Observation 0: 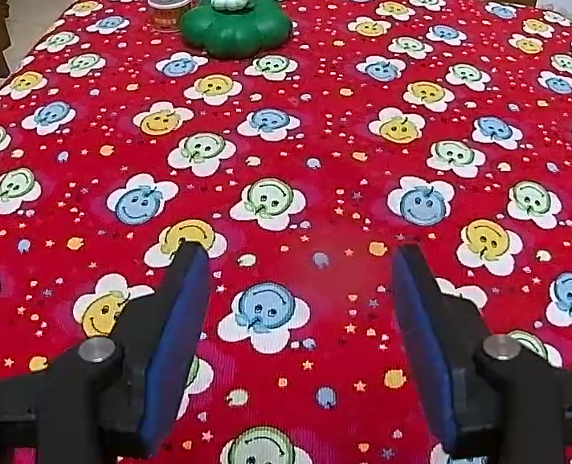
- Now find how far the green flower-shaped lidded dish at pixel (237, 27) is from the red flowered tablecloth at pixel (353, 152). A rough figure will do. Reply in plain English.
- The distance from the red flowered tablecloth at pixel (353, 152) to the green flower-shaped lidded dish at pixel (237, 27) is 16 centimetres.
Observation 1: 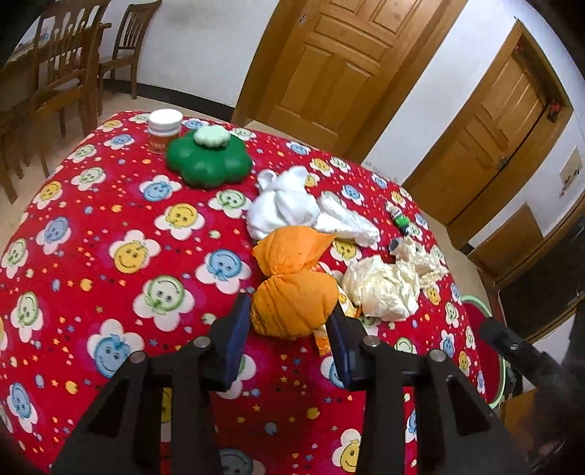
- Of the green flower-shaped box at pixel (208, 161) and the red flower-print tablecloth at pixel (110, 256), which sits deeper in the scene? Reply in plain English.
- Measured from the camera, the farther of the green flower-shaped box at pixel (208, 161) and the red flower-print tablecloth at pixel (110, 256) is the green flower-shaped box.
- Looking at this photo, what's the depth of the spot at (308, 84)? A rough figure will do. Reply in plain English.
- The picture puts the spot at (308, 84) at a depth of 132 centimetres.
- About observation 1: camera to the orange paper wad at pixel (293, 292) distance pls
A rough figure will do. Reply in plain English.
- The depth of the orange paper wad at pixel (293, 292) is 10 centimetres.
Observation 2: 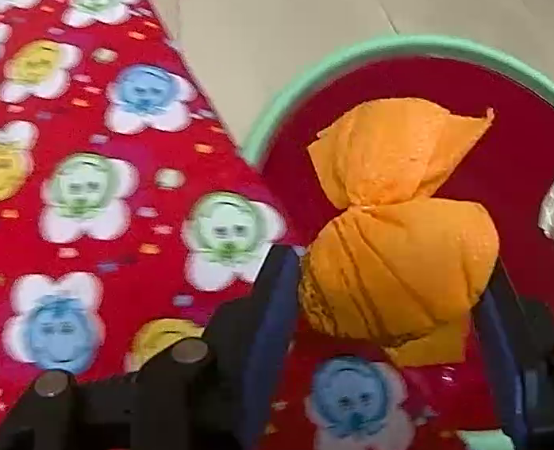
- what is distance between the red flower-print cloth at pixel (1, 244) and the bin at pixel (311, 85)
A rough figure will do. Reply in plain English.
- The direct distance between the red flower-print cloth at pixel (1, 244) and the bin at pixel (311, 85) works out to 18 centimetres.
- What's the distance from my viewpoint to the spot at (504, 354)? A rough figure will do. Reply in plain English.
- The range from the camera to the spot at (504, 354) is 8 centimetres.
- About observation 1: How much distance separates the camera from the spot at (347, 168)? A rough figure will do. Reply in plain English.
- Looking through the camera, the spot at (347, 168) is about 35 centimetres away.
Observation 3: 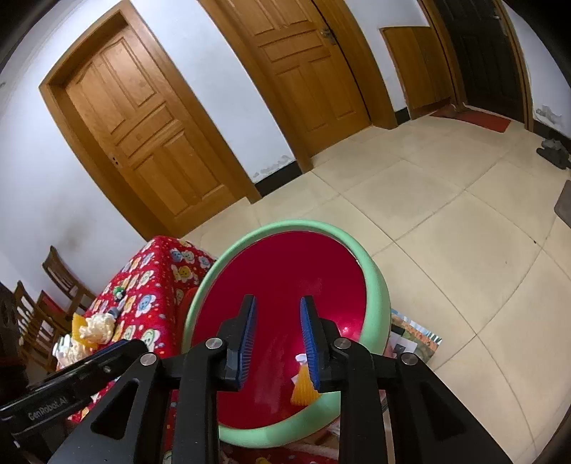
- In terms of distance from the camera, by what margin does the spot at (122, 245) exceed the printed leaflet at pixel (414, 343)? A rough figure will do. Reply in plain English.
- In this image, the spot at (122, 245) is behind the printed leaflet at pixel (414, 343) by roughly 122 centimetres.
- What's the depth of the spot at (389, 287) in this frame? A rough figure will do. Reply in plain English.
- The estimated depth of the spot at (389, 287) from the camera is 69 centimetres.
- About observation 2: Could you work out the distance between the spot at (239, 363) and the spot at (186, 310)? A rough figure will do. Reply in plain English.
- The direct distance between the spot at (239, 363) and the spot at (186, 310) works out to 9 centimetres.
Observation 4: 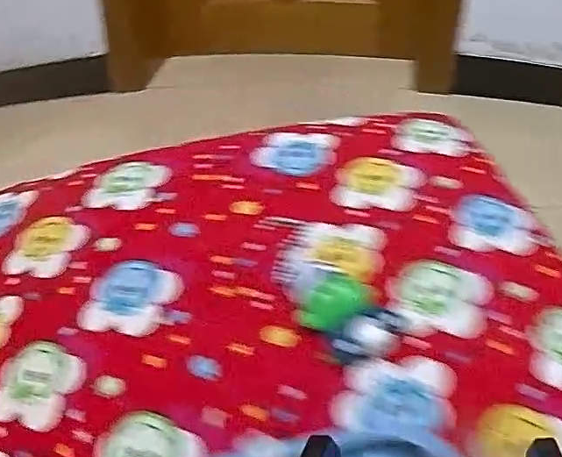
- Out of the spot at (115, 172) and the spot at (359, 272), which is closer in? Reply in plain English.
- Of the spot at (115, 172) and the spot at (359, 272), the lower depth value goes to the spot at (359, 272).
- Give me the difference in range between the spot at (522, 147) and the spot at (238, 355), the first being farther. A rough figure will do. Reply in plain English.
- The additional distance from the camera to the spot at (522, 147), beyond the spot at (238, 355), is 105 centimetres.
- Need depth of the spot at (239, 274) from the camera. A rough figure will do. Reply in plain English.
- From the viewpoint of this photo, the spot at (239, 274) is 22 centimetres away.
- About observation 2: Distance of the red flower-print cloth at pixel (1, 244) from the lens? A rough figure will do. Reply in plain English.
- The red flower-print cloth at pixel (1, 244) sits 17 centimetres from the camera.
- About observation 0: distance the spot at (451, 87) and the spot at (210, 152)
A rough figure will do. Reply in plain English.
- The vector from the spot at (451, 87) to the spot at (210, 152) has a length of 19 centimetres.
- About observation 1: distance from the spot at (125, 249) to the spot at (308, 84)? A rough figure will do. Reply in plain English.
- The 3D distance between the spot at (125, 249) and the spot at (308, 84) comes to 165 centimetres.
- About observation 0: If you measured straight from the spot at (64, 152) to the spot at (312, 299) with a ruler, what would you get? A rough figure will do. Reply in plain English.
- Straight-line distance, the spot at (64, 152) to the spot at (312, 299): 19 centimetres.
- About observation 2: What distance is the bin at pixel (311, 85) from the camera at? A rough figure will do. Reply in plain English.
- The range from the camera to the bin at pixel (311, 85) is 27 centimetres.
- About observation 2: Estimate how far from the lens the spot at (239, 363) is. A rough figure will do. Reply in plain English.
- The z-distance from the camera to the spot at (239, 363) is 8 centimetres.
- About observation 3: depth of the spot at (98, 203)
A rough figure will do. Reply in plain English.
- From the lens, the spot at (98, 203) is about 126 centimetres away.
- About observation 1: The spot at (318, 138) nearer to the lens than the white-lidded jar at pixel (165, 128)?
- No
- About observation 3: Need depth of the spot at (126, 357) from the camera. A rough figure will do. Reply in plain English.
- The camera is separated from the spot at (126, 357) by 11 centimetres.
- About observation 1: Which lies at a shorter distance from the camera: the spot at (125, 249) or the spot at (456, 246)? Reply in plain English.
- Looking at the spot at (125, 249) and the spot at (456, 246), the camera sits closer to the spot at (125, 249).
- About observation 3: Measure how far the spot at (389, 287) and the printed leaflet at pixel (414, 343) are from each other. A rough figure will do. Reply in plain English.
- The printed leaflet at pixel (414, 343) lies at a distance from the spot at (389, 287) of about 42 centimetres.
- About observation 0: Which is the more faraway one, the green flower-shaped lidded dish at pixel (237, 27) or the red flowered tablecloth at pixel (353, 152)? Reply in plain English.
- Seen from the camera, of the green flower-shaped lidded dish at pixel (237, 27) and the red flowered tablecloth at pixel (353, 152) the further one is the green flower-shaped lidded dish.
